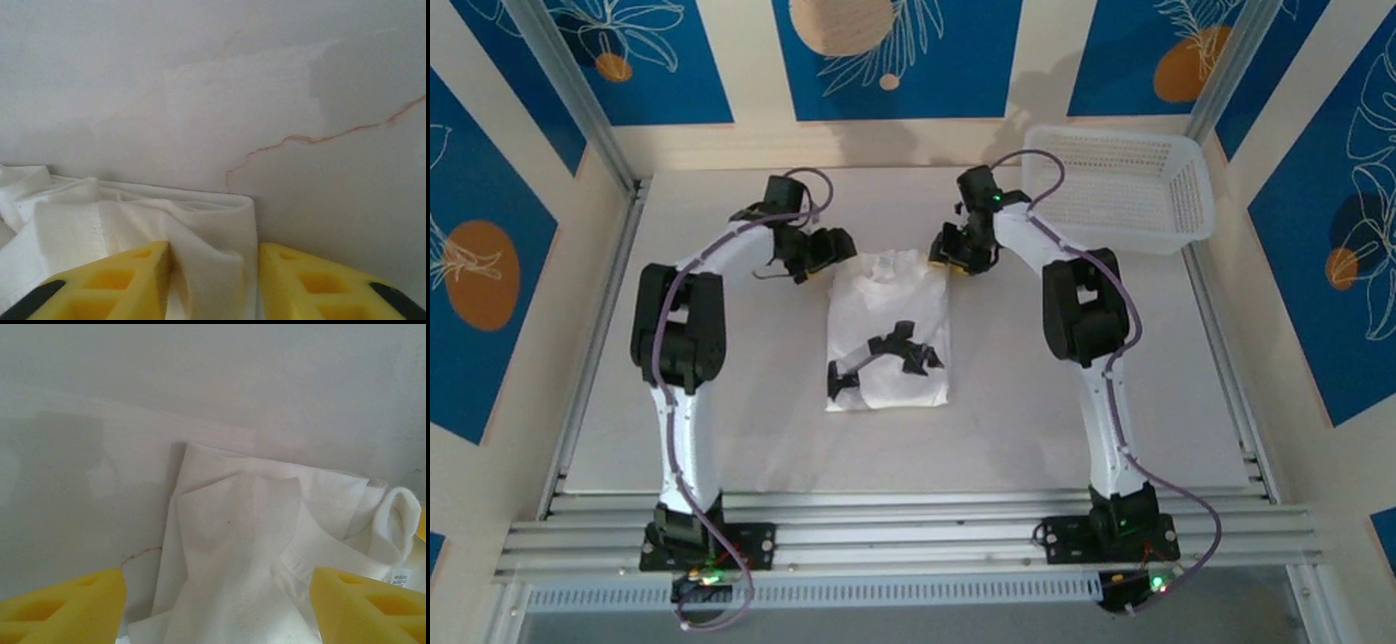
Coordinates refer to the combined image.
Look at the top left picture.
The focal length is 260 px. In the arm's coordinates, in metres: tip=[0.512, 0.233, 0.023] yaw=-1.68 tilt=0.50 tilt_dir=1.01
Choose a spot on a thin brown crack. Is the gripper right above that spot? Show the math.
Thin brown crack: pixel (299, 140)
Going straight down, the gripper lands at: (215, 253)
Gap right in the image: about 0.026 m
Gap up in the image: about 0.042 m
Image right, in the arm's axes = (cos(yaw), sin(yaw)) = (cos(-1.68), sin(-1.68)) = (-0.109, -0.994)
Image up, in the arm's axes = (-sin(yaw), cos(yaw)) = (0.994, -0.109)
Move = gap right * image right + gap up * image up = 0.026 * (-0.109, -0.994) + 0.042 * (0.994, -0.109) = (0.039, -0.030) m
New position = tip + move = (0.512, 0.233) + (0.039, -0.030) = (0.551, 0.203) m
Length of the move = sqrt(0.039^2 + (-0.030)^2) = 0.049 m
Lined up (within 0.02 m)? 0.049 >= 0.02, so no
